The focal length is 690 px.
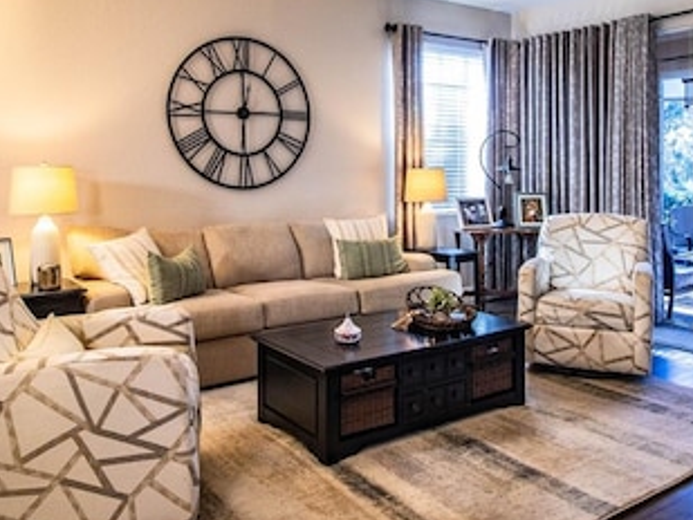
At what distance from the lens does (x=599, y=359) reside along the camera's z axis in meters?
4.16

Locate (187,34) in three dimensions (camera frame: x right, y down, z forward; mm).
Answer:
(-1130, -1615, 4839)

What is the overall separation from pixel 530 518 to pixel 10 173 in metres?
3.58

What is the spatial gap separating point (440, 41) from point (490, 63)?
0.58 meters

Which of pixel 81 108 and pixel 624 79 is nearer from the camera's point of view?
pixel 81 108

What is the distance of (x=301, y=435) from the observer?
3.32m

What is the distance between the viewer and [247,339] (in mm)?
4326

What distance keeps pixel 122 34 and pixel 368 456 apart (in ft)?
10.6

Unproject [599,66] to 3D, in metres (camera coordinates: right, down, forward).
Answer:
(2.15, -1.65, 5.63)

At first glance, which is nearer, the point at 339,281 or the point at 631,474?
the point at 631,474

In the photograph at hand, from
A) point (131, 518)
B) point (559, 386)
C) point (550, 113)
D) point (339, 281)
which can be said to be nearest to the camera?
point (131, 518)

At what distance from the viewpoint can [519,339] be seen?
3.70 m

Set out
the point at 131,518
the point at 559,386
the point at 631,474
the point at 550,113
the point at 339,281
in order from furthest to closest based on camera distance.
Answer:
the point at 550,113 → the point at 339,281 → the point at 559,386 → the point at 631,474 → the point at 131,518

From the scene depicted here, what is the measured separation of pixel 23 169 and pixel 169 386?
7.08 ft

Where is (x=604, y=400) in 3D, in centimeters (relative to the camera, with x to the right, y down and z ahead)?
(142, 75, 383)

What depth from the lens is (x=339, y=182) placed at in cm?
566

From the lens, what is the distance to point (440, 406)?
347 centimetres

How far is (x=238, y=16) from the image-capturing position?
5.03 m

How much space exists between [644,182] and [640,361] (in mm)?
1893

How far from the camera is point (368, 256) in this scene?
16.5 ft

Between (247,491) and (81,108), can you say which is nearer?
(247,491)

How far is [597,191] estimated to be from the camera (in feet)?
19.0

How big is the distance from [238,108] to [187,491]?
3.22 m
